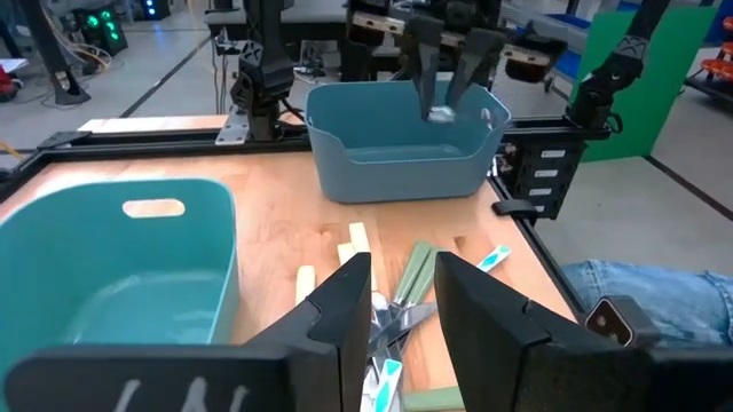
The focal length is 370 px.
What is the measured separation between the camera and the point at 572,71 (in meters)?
2.216

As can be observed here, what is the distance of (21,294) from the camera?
314 millimetres

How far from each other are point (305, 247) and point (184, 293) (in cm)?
14.1

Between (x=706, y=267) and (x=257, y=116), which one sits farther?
(x=706, y=267)

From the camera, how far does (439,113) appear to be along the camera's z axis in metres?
0.292

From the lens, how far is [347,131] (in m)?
0.627

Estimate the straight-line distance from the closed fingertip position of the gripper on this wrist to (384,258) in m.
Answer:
0.338

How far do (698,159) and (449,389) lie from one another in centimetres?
285.2

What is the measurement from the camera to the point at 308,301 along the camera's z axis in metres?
0.074

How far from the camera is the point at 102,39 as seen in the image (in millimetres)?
3999

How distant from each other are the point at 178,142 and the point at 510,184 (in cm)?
62.8

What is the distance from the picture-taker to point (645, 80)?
204.9 centimetres

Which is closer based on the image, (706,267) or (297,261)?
(297,261)

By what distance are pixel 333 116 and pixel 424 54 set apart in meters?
0.328

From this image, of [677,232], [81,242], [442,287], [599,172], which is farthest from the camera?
[599,172]

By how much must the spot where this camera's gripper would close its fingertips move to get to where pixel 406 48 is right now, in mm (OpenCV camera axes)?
(21, -156, 204)

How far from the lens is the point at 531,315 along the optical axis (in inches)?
2.66

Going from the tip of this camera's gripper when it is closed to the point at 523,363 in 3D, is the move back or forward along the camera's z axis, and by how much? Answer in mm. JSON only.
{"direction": "back", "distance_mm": 52}

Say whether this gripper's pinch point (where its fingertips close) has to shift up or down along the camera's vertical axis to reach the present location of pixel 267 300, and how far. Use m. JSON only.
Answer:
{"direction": "down", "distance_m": 0.077}

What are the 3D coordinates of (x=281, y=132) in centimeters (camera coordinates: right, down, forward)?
(-15.9, -14.0, 67.0)

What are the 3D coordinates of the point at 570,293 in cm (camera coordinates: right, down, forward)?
(22.0, 9.1, 40.2)

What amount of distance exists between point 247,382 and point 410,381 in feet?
1.060

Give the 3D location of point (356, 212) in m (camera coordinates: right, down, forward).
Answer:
(-0.017, 0.003, 0.519)

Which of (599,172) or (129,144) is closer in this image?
(129,144)

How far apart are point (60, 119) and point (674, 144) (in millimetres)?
4332

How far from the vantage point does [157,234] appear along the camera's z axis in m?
0.385

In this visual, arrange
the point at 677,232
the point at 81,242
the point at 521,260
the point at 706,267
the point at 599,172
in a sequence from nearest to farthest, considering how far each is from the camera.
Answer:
the point at 81,242 < the point at 521,260 < the point at 706,267 < the point at 677,232 < the point at 599,172
